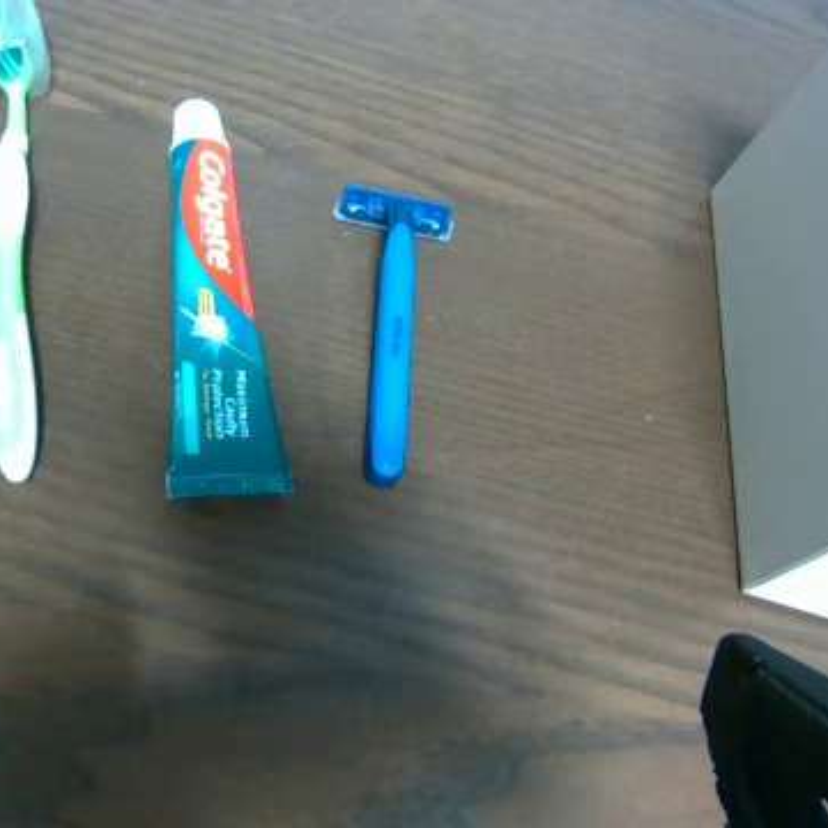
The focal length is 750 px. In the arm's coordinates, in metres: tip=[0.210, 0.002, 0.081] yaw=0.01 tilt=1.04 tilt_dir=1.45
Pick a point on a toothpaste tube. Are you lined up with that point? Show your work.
Toothpaste tube: at (228, 461)
Going straight down, the gripper lands at: (242, 774)
Error right in the picture ≈ -0.010 m
Error up in the picture ≈ 0.076 m
Picture right, in the arm's axes = (cos(yaw), sin(yaw)) = (cos(0.01), sin(0.01)) = (1.000, 0.010)
Picture up, in the arm's axes = (-sin(yaw), cos(yaw)) = (-0.010, 1.000)
Move = error right * picture right + error up * picture up = -0.010 * (1.000, 0.010) + 0.076 * (-0.010, 1.000) = (-0.011, 0.076) m
Target = tip + move = (0.210, 0.002) + (-0.011, 0.076) = (0.199, 0.078) m
Length of the move = sqrt((-0.011)^2 + 0.076^2) = 0.077 m
Lined up (within 0.02 m)? 0.077 >= 0.02, so no
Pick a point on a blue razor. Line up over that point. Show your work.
Blue razor: at (412, 217)
Going straight down, the gripper lands at: (242, 774)
Error right in the picture ≈ 0.047 m
Error up in the picture ≈ 0.182 m
Picture right, in the arm's axes = (cos(yaw), sin(yaw)) = (cos(0.01), sin(0.01)) = (1.000, 0.010)
Picture up, in the arm's axes = (-sin(yaw), cos(yaw)) = (-0.010, 1.000)
Move = error right * picture right + error up * picture up = 0.047 * (1.000, 0.010) + 0.182 * (-0.010, 1.000) = (0.045, 0.182) m
Target = tip + move = (0.210, 0.002) + (0.045, 0.182) = (0.255, 0.184) m
Length of the move = sqrt(0.045^2 + 0.182^2) = 0.187 m
Lined up before the move (within 0.02 m)? 0.187 >= 0.02, so no
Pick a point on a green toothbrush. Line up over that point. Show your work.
Green toothbrush: at (10, 47)
Going straight down, the gripper lands at: (242, 774)
Error right in the picture ≈ -0.100 m
Error up in the picture ≈ 0.224 m
Picture right, in the arm's axes = (cos(yaw), sin(yaw)) = (cos(0.01), sin(0.01)) = (1.000, 0.010)
Picture up, in the arm's axes = (-sin(yaw), cos(yaw)) = (-0.010, 1.000)
Move = error right * picture right + error up * picture up = -0.100 * (1.000, 0.010) + 0.224 * (-0.010, 1.000) = (-0.102, 0.223) m
Target = tip + move = (0.210, 0.002) + (-0.102, 0.223) = (0.108, 0.225) m
Length of the move = sqrt((-0.102)^2 + 0.223^2) = 0.245 m
Lined up before the move (within 0.02 m)? 0.245 >= 0.02, so no
